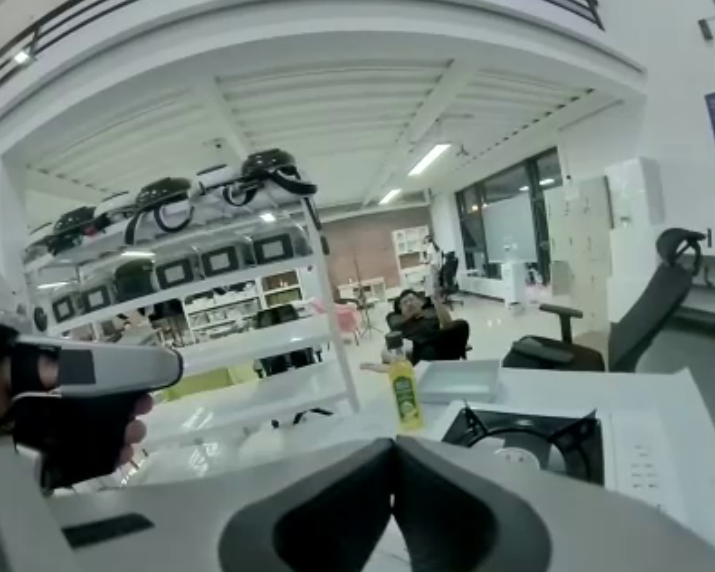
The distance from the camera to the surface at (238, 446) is 2.01 meters.
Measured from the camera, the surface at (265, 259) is 1.58 meters away.
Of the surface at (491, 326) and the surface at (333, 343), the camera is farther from the surface at (491, 326).
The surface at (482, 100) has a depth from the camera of 2.57 meters.
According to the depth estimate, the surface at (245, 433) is 2.19 meters from the camera.
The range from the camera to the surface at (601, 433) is 0.24 meters.
